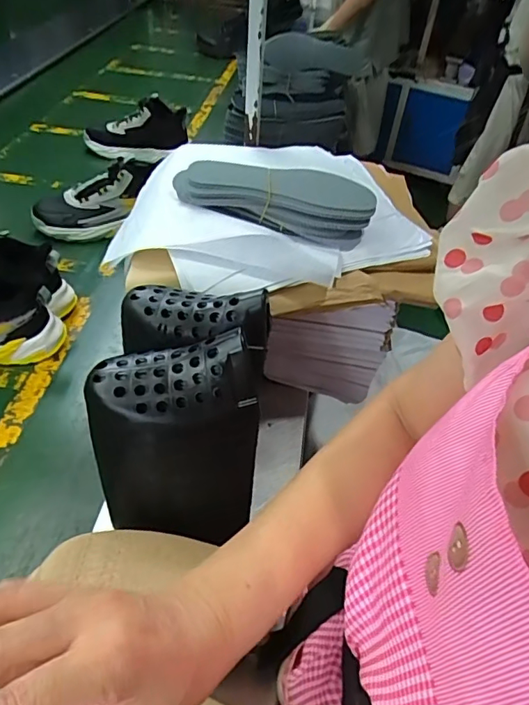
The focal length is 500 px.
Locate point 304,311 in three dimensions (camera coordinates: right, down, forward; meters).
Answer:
(0.050, -0.052, 0.620)

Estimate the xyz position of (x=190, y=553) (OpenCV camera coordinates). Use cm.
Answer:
(-6.8, 18.3, 45.5)

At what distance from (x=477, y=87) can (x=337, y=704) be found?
223.6cm

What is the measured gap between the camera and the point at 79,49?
6.076 ft

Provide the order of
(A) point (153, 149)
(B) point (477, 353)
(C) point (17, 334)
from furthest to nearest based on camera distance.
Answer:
1. (A) point (153, 149)
2. (C) point (17, 334)
3. (B) point (477, 353)

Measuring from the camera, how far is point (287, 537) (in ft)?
0.982

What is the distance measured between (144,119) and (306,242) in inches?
32.50

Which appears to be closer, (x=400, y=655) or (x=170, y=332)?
(x=400, y=655)

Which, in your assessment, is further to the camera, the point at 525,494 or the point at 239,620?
the point at 239,620

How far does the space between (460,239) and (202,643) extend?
241mm

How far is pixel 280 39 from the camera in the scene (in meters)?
1.246

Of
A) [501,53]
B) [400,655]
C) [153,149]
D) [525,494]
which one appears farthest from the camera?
[501,53]

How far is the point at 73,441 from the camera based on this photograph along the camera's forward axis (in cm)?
70.5

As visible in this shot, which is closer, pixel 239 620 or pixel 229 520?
pixel 239 620

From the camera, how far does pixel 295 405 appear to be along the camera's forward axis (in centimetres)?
79.8

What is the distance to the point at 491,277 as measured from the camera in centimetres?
24.1

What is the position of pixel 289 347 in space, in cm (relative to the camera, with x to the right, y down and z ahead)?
(3.6, -0.6, 71.0)

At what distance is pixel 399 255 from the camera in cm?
66.6

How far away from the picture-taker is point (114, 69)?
1.776m

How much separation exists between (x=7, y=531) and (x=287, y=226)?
0.510m

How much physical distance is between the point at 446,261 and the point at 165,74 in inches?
68.82

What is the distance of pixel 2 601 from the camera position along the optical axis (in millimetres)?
213

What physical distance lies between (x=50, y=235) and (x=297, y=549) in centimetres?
92.1
